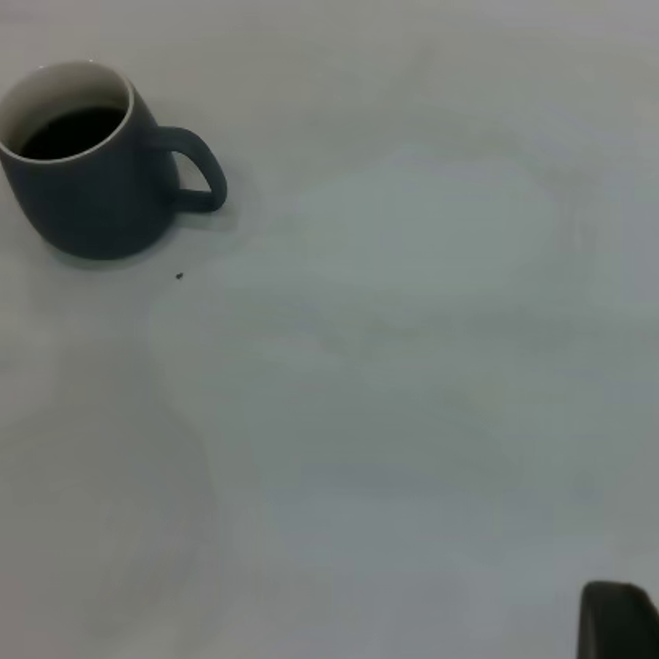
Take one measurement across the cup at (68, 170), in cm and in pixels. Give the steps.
True size ≈ 9.1 cm
Opposite edges: (18, 198), (155, 124)
Apparent size = √((155 − 18)² + (198 − 124)²) = 156 px
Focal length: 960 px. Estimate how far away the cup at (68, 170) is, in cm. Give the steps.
Depth = focal length × true size / apparent size = 960 × 9.1 / 156 = 56.0 cm
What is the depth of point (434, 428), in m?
0.537
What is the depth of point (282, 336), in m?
0.572
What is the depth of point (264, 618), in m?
0.489
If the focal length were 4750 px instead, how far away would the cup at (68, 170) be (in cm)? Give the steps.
Depth = focal length × true size / apparent size = 4750 × 9.1 / 156 = 277.1 cm
